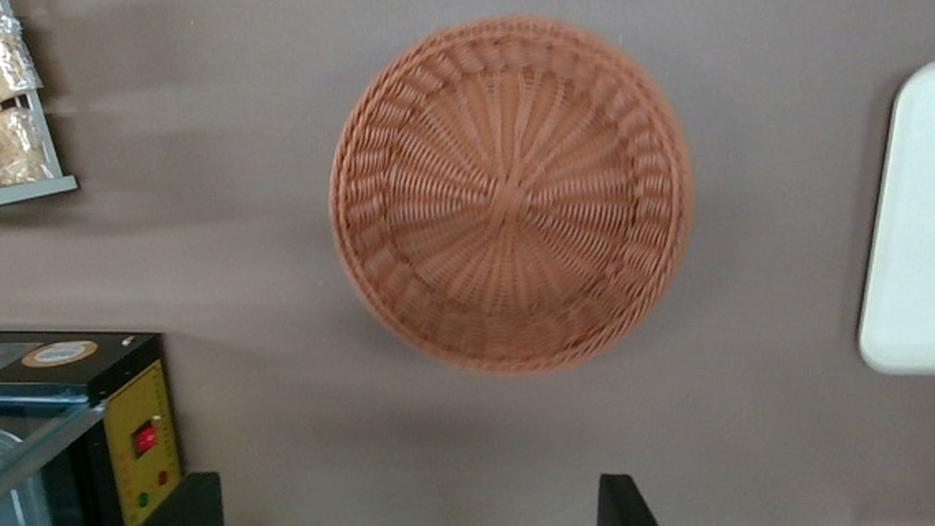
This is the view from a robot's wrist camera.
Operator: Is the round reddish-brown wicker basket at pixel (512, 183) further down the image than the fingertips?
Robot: No.
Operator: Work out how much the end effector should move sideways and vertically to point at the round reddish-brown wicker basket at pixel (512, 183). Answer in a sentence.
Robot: In its own frame, the gripper should go toward the round reddish-brown wicker basket at pixel (512, 183) by 57 mm right and 68 mm up.
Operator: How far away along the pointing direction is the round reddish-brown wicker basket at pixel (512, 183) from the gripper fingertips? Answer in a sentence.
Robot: To be level with the round reddish-brown wicker basket at pixel (512, 183), the gripper must still advance 408 mm.
